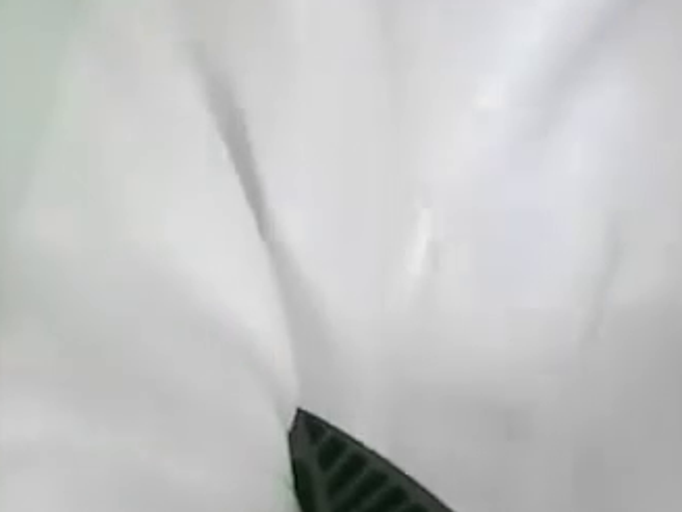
Q1. Assess if the surface at (483, 440) is at a larger distance from the camera than the surface at (489, 82). Return a boolean.
A1. true

Q2. Of the surface at (331, 369) and the surface at (335, 500), which sits deeper in the scene?
A2. the surface at (331, 369)

Q3. please estimate depth for the surface at (533, 86)
Report lengths in millimeters.
A3. 128 millimetres

